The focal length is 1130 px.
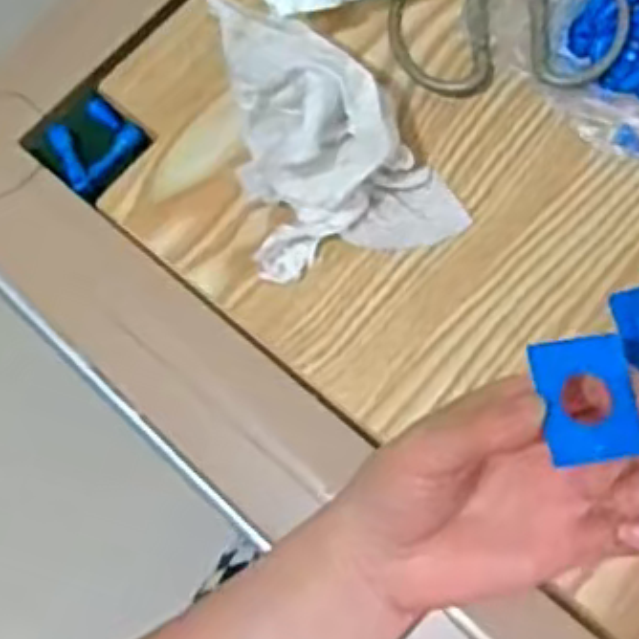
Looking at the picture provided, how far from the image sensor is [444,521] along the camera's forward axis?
0.415 m

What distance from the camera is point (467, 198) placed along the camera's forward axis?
500 millimetres

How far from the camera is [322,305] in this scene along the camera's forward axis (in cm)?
49.2

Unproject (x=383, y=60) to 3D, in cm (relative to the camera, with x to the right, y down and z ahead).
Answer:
(3.0, -12.2, 52.7)

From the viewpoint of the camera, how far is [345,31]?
530mm

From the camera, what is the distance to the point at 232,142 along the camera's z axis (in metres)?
0.515

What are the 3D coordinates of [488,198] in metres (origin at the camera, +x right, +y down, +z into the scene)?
(0.075, -0.054, 0.499)

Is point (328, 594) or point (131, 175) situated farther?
point (131, 175)

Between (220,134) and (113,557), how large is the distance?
284 mm

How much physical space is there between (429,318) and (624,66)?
0.150 m

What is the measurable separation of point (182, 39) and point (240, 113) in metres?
0.055

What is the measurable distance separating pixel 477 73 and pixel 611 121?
2.61 inches

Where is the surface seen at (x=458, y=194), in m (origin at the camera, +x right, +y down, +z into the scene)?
(0.062, -0.056, 0.500)

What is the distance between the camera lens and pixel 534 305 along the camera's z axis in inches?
18.89

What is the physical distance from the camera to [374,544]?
0.412m

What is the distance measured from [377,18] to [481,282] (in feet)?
0.464

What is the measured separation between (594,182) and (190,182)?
181 mm

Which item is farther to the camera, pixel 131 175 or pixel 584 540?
pixel 131 175

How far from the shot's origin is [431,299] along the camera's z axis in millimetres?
487

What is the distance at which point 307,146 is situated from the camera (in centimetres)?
45.2

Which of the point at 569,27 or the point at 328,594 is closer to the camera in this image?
the point at 328,594
